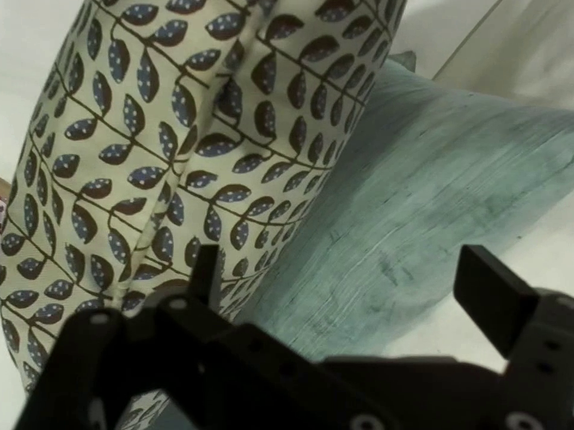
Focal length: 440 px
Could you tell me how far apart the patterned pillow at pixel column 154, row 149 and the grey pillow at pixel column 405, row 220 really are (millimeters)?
167 mm

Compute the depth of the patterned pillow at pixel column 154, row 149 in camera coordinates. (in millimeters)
219 mm

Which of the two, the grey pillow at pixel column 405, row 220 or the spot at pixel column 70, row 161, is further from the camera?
The grey pillow at pixel column 405, row 220

